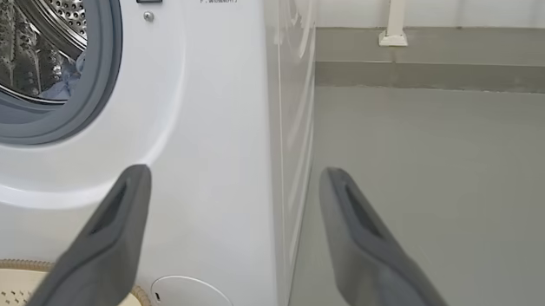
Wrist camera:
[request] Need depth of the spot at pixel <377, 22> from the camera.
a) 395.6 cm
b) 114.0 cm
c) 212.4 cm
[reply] b) 114.0 cm
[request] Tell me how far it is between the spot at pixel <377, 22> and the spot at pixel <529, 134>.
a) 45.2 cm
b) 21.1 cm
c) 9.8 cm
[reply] a) 45.2 cm
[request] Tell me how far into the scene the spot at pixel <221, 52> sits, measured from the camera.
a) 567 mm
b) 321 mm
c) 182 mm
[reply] b) 321 mm
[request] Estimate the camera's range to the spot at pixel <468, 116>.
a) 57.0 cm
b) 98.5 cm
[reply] b) 98.5 cm
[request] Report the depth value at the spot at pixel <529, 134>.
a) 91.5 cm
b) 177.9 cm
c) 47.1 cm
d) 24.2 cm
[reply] a) 91.5 cm
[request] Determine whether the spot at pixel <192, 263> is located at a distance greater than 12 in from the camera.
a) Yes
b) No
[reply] a) Yes
